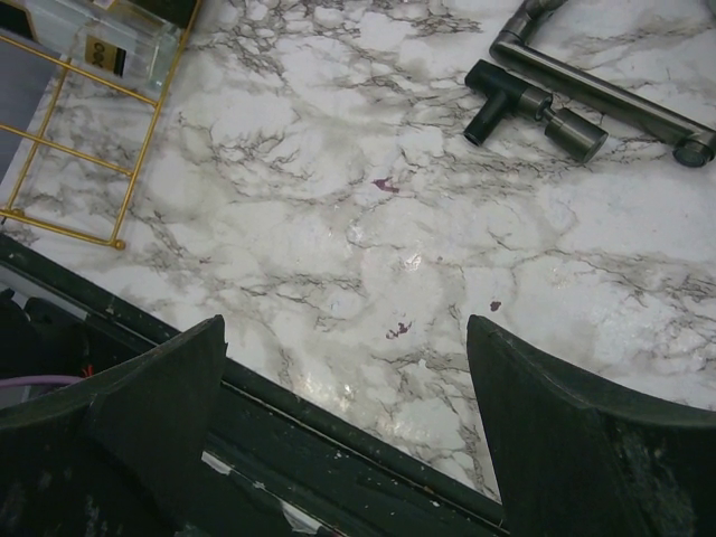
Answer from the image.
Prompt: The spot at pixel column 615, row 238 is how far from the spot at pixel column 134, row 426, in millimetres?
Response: Roughly 353 millimetres.

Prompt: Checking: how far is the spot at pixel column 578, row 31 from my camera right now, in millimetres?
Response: Close to 377 millimetres.

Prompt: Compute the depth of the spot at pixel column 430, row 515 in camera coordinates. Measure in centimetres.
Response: Maybe 34.4 centimetres.

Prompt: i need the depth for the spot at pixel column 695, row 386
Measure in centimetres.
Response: Around 30.5 centimetres.

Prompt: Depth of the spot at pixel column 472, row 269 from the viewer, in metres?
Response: Approximately 0.369 metres.

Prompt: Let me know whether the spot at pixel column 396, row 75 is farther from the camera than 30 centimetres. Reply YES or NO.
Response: YES

